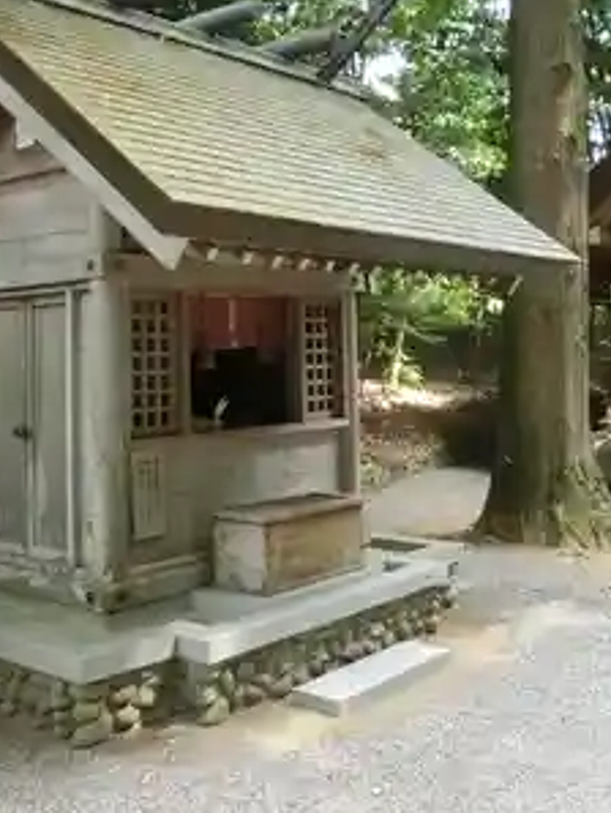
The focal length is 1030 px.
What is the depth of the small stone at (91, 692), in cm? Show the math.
Endpoints: (69, 691), (108, 688)
True size: about 19.6 cm
Apparent size = sqrt((108 - 69)^2 + (691 - 688)^2) = 39 px
Distance = focal length * true size / apparent size = 1030 * 19.6 / 39 = 517.6 cm
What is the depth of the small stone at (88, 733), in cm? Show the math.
Endpoints: (69, 741), (113, 724)
True size: about 23.5 cm
Apparent size = sqrt((113 - 69)^2 + (741 - 724)^2) = 47 px
Distance = focal length * true size / apparent size = 1030 * 23.5 / 47 = 515.0 cm
